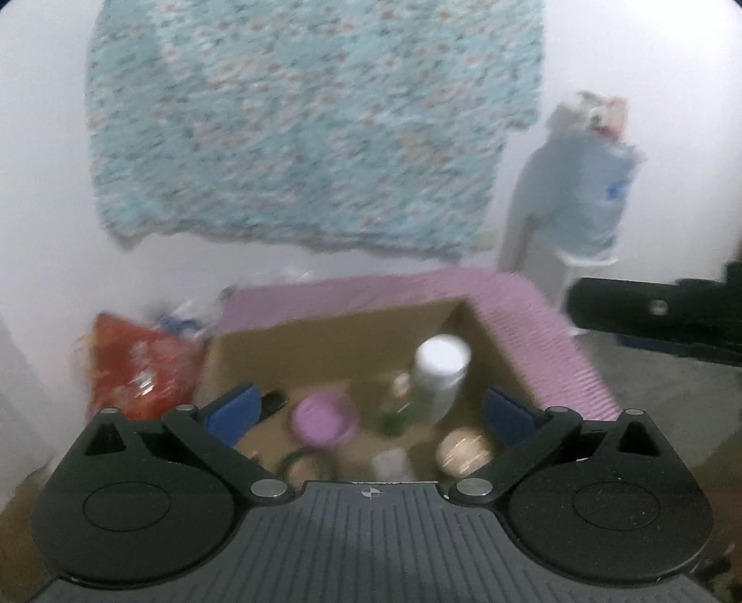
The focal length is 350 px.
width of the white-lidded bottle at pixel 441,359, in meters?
roughly 0.051 m
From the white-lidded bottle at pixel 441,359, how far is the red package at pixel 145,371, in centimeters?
roughly 69.1 cm
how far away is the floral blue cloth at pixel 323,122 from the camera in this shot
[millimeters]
roughly 812 mm
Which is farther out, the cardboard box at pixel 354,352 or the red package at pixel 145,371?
the red package
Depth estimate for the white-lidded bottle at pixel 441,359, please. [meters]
roughly 0.335 m
